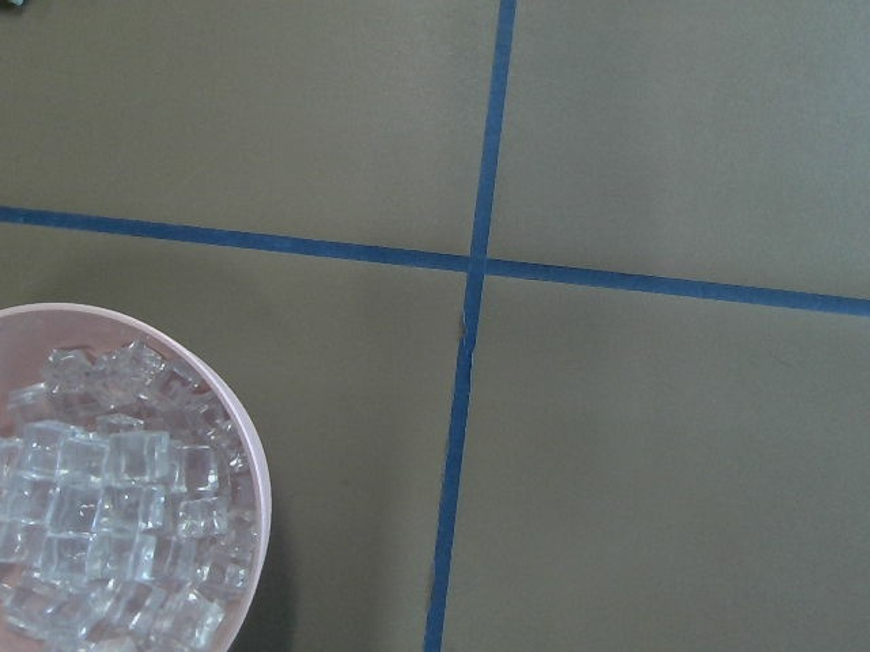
### I'd like to know the width of the ice near [204, 516]. (in cm)
2.5

### How long would a straight line from the pink bowl near [34, 329] to the ice near [204, 516] be (cm)?
12.7

### What depth does the camera see the ice near [204, 516] at (cm)?
32.6

